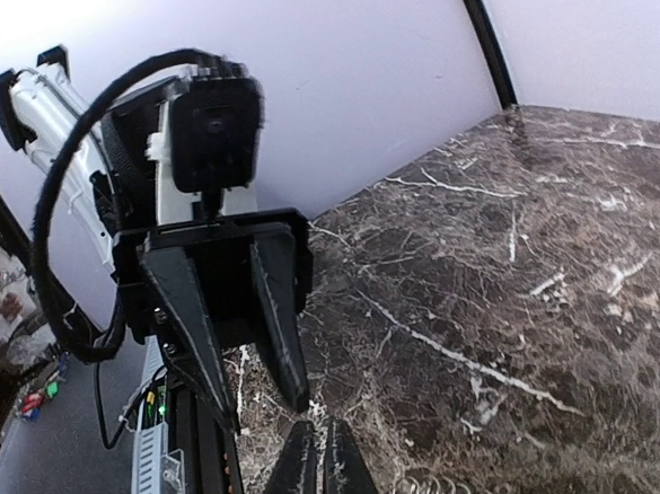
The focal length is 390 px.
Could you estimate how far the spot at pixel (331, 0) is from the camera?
0.606 m
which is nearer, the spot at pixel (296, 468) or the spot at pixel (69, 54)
the spot at pixel (296, 468)
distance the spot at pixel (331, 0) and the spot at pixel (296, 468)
0.729 m
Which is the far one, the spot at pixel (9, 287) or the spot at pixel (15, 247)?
the spot at pixel (9, 287)
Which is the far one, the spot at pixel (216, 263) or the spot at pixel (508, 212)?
the spot at pixel (508, 212)
